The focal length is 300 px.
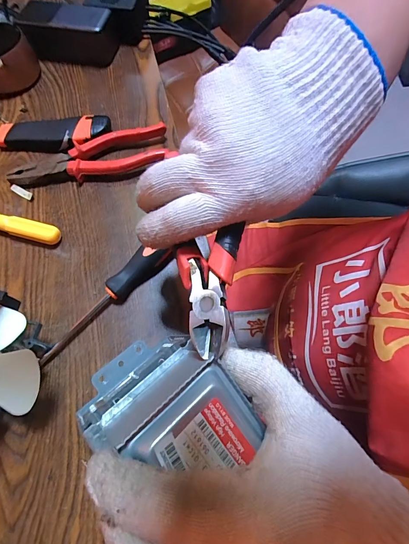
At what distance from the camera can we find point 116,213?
1.136 feet

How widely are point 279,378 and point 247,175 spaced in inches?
4.51

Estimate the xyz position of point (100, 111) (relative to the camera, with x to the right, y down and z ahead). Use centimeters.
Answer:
(-14.4, -22.3, 40.6)

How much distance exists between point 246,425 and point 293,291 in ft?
0.922

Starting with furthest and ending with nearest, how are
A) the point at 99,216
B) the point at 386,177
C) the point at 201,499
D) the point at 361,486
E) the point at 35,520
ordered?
1. the point at 386,177
2. the point at 99,216
3. the point at 35,520
4. the point at 361,486
5. the point at 201,499

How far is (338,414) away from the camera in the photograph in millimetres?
354

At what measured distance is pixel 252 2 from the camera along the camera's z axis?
0.829 m

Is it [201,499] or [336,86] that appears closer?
[201,499]

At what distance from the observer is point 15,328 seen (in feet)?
0.813

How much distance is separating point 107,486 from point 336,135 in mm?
212

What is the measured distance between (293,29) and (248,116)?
0.209ft

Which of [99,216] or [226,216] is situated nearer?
[226,216]

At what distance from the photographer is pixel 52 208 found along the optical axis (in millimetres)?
346

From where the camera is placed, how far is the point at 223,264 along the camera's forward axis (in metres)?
0.185

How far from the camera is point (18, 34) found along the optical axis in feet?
1.312

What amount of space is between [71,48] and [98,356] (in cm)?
43.6

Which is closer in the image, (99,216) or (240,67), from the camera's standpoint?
(240,67)

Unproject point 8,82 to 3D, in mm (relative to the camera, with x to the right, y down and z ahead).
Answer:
(-270, -261, 397)

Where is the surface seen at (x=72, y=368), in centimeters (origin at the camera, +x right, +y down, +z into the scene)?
(-12.6, 9.0, 28.4)

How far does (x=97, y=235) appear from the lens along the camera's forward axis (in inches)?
13.18

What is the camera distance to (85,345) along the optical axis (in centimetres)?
29.1

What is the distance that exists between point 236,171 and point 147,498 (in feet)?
0.518

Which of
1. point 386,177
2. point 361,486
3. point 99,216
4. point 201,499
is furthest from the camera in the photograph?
point 386,177
